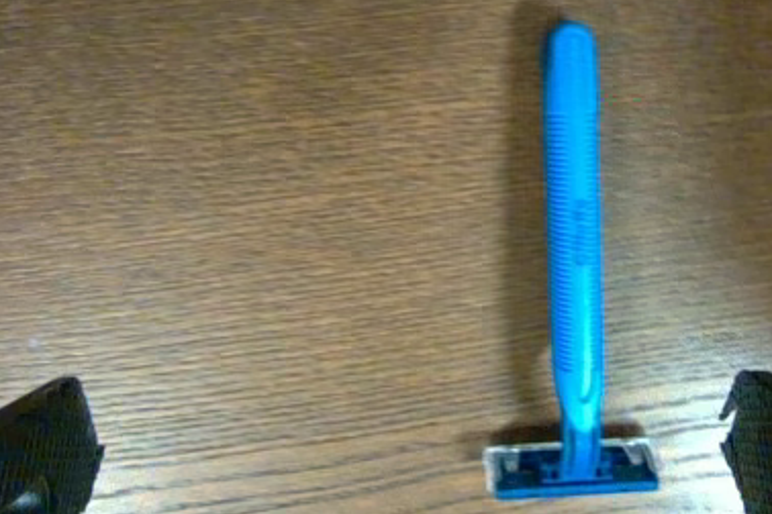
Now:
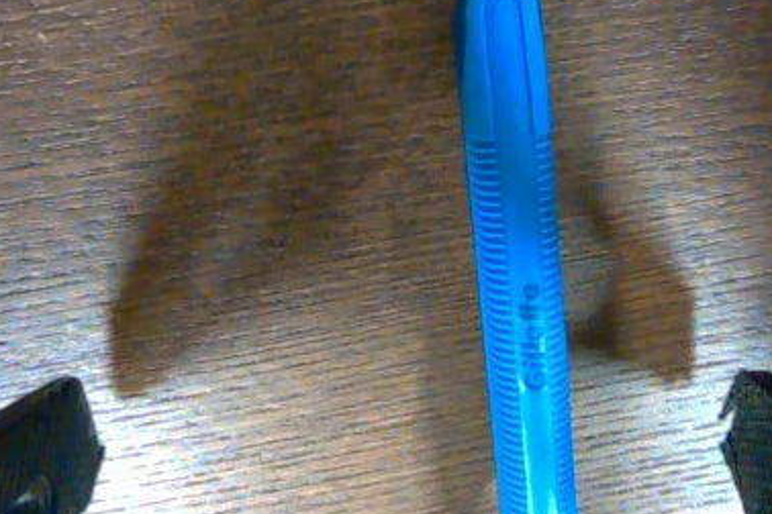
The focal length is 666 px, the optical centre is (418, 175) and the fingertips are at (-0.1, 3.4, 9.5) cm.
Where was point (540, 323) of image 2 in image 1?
[585, 223]
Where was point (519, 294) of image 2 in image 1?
[573, 205]
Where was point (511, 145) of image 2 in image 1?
[575, 117]
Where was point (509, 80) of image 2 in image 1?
[575, 80]
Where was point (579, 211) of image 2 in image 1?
[608, 168]
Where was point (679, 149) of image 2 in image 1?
[670, 134]
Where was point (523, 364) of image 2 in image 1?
[574, 249]
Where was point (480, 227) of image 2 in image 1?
[551, 166]
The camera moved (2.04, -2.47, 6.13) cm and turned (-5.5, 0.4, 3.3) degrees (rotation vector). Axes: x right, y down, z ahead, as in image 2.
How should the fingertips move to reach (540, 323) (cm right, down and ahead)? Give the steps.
Same point in image 1: (585, 223)
Lens distortion: small
Corrected for the turn = (585, 223) rotated by (5.5, -0.4, -3.3) degrees = (580, 149)
Shift in y = 149 - 323 = -174 px
Pixels from centre = 149 - 175 = -26 px
Depth = (focal length · move down - pixels from centre · move ahead) / shift = (666 · (-2.47) - (-26) · 6.13) / (-174) = (-1645.02 - (-159.38)) / (-174) = -1485.64 / (-174) = 8.5 cm
Right of the camera = (x - centre x) · depth / focal length = (540 - 418) · 8.5 / 666 = 1.6 cm
Down from the camera = (y - centre y) · depth / focal length = (323 - 175) · 8.5 / 666 = 1.9 cm
From the fingertips = (right, down, depth) - fingertips = (1.6, 1.9, 8.5) - (-0.1, 3.4, 9.5) = (1.7, -1.5, -1.0) cm
Between the fingers? maybe
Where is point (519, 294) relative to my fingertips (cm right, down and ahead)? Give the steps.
Same point in image 1: (573, 205)
Lens distortion: small
Corrected for the turn = (573, 205) rotated by (5.5, -0.4, -3.3) degrees = (568, 132)
Shift in y = 132 - 294 = -162 px
Pixels from centre = 132 - 175 = -43 px
Depth = (focal length · move down - pixels from centre · move ahead) / shift = (666 · (-2.47) - (-43) · 6.13) / (-162) = (-1645.02 - (-263.59)) / (-162) = -1381.43 / (-162) = 8.5 cm
Right of the camera = (x - centre x) · depth / focal length = (519 - 418) · 8.5 / 666 = 1.3 cm
Down from the camera = (y - centre y) · depth / focal length = (294 - 175) · 8.5 / 666 = 1.5 cm
From the fingertips = (right, down, depth) - fingertips = (1.3, 1.5, 8.5) - (-0.1, 3.4, 9.5) = (1.4, -1.9, -1.0) cm
Between the fingers? no
